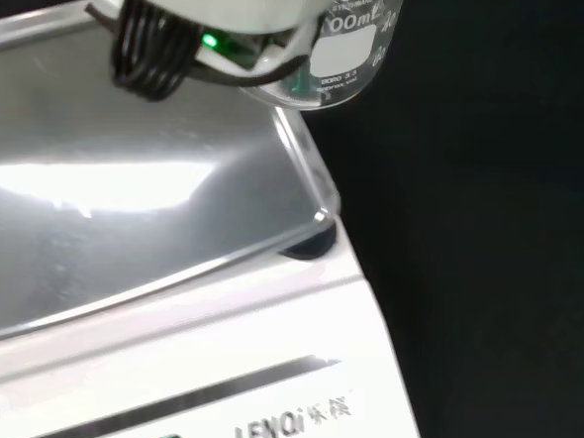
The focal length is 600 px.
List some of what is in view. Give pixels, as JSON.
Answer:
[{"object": "beaker", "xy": [348, 59]}]

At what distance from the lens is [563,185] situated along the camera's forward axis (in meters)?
0.316

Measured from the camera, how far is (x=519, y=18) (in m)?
0.376

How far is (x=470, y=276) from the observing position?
292 millimetres

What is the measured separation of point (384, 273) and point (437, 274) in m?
0.025

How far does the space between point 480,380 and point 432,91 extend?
0.546ft

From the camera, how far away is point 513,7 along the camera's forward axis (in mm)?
380

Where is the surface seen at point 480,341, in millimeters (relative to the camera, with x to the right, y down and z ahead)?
(85, 55, 276)

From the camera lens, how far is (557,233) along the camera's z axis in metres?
0.302

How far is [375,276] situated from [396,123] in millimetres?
97

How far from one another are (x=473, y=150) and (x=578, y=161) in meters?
0.054

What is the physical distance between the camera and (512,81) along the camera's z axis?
352 millimetres

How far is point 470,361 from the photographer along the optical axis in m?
0.271

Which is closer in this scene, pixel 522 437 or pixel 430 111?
pixel 522 437

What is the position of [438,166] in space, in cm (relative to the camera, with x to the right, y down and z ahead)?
(7.8, -2.8, 32.4)

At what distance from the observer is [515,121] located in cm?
33.8

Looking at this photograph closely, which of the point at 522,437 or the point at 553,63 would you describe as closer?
the point at 522,437
